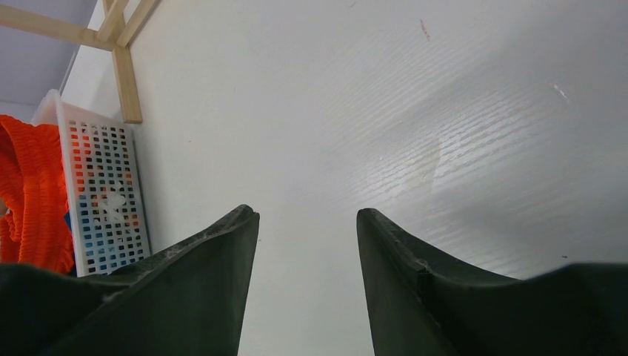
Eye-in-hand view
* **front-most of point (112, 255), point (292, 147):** point (292, 147)
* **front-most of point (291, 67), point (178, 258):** point (178, 258)
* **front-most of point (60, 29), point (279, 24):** point (279, 24)
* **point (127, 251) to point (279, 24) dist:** 37.9 centimetres
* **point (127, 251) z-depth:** 45.7 centimetres
